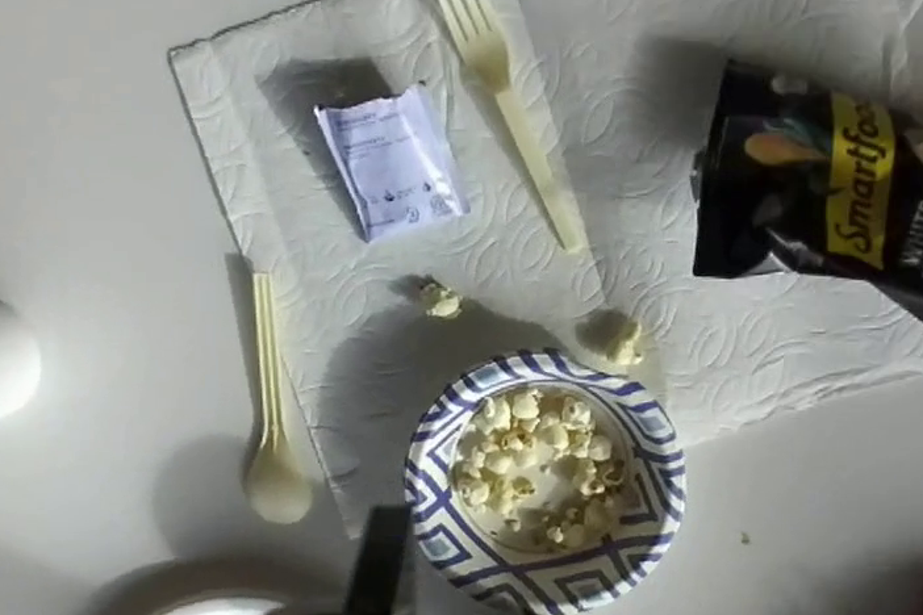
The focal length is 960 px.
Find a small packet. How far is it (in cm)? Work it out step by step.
Location: (395, 164)
Endpoints: (372, 100), (414, 227)
Size in the image = √((414 - 372)² + (227 - 100)²) = 134 px
Actual size ≈ 6.8 cm
Distance = focal length · actual size / size in the image = 960 · 6.8 / 134 = 48.7 cm
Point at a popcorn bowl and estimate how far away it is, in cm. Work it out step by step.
Location: (652, 447)
Endpoints: (413, 437), (674, 535)
Size in the image = √((674 - 413)² + (535 - 437)²) = 279 px
Actual size ≈ 14.8 cm
Distance = focal length · actual size / size in the image = 960 · 14.8 / 279 = 50.9 cm
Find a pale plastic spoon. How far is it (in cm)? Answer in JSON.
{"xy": [271, 400], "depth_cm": 54.7}
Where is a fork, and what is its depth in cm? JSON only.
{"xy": [508, 104], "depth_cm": 50.5}
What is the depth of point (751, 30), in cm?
49.3
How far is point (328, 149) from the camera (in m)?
0.517
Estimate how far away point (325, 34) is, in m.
0.503
